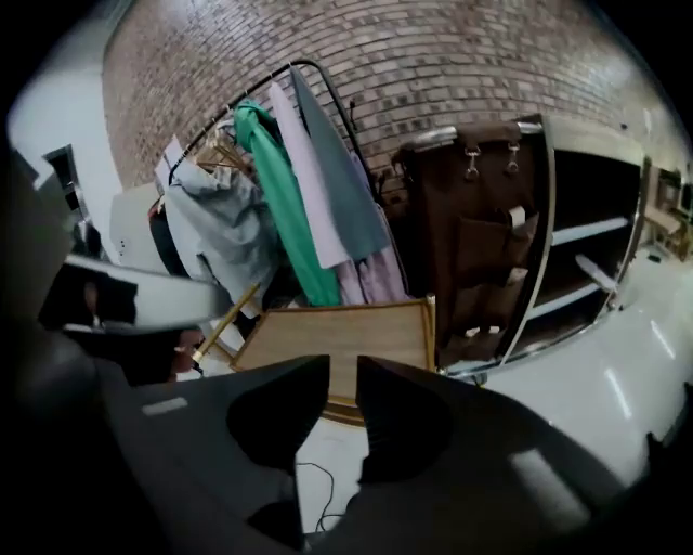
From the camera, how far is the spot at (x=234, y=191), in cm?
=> That's 66 centimeters.
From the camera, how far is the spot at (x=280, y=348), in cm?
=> That's 50 centimeters.
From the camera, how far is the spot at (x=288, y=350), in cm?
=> That's 48 centimeters.
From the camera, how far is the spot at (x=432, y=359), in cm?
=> That's 30 centimeters.
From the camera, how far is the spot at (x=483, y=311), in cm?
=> That's 43 centimeters.
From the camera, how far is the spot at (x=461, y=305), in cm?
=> That's 43 centimeters.
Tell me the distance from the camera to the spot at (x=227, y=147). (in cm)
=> 61 centimeters, roughly.
